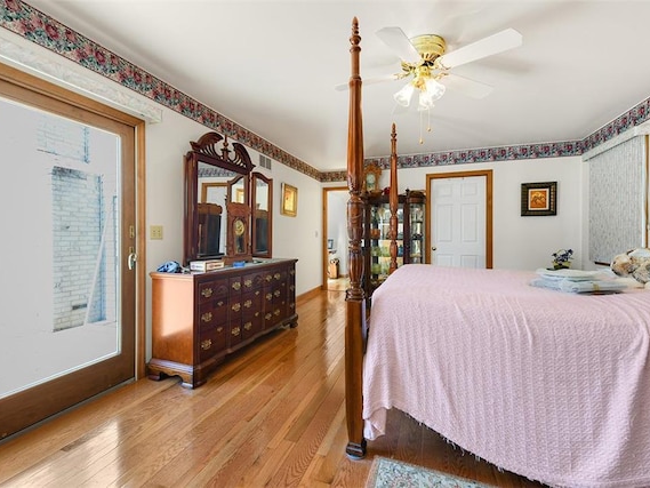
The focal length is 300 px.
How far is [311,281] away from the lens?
17.1ft

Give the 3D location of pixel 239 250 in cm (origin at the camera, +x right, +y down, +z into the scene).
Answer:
(-87, 7, 311)

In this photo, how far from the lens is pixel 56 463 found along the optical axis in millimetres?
1466

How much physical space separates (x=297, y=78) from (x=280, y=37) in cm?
51

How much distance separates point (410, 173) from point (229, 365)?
12.4 ft

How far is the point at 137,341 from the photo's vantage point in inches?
91.9

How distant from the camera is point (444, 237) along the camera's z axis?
15.1 ft

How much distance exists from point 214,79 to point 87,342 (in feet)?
6.91

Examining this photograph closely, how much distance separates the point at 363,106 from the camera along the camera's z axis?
2.95 meters

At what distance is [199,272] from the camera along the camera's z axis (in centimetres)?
232

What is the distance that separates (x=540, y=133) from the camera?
3.64 metres

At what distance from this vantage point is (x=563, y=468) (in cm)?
114

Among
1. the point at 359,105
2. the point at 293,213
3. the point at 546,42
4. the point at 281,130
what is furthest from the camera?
the point at 293,213

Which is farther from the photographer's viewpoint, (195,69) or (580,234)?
(580,234)

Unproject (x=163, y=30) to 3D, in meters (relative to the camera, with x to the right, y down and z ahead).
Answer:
(-0.95, -1.27, 1.82)

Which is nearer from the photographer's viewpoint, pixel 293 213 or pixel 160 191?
pixel 160 191

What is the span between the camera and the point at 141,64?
7.31 feet

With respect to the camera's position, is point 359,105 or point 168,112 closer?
point 359,105

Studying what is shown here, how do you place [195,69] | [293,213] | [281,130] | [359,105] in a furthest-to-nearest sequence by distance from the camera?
[293,213]
[281,130]
[195,69]
[359,105]

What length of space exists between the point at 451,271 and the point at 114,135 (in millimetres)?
2690

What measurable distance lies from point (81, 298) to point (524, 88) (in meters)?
3.73

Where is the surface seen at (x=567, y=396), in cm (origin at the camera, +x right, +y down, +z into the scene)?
(94, 59, 113)

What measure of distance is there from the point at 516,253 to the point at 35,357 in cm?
508
